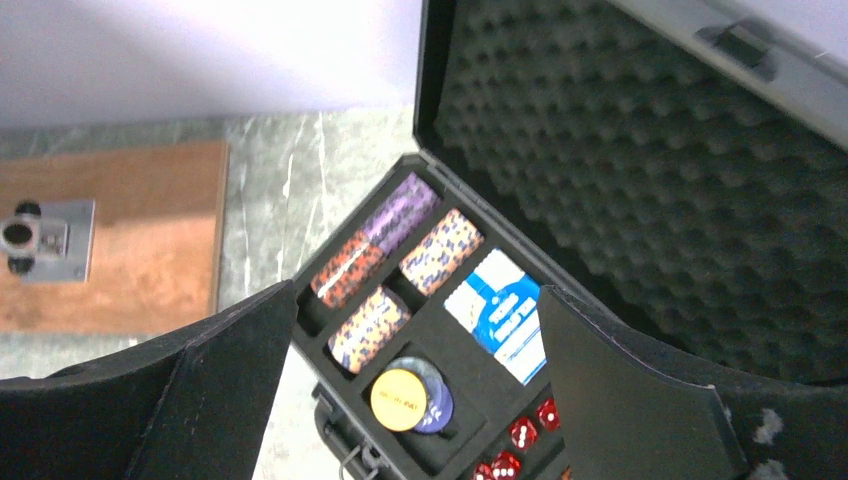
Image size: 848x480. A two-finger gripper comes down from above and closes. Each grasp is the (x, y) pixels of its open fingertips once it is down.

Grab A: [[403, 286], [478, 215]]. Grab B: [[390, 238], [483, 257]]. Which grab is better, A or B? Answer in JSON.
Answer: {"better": "A", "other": "slips"}

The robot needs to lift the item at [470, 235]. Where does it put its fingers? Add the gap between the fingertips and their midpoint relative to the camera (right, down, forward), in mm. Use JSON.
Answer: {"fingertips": [[418, 298], [460, 206]], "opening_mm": 86, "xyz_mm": [6, 12, 370]}

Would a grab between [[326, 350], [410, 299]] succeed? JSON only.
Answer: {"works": true}

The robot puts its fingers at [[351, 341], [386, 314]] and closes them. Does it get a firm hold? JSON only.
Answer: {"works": false, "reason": "too_narrow"}

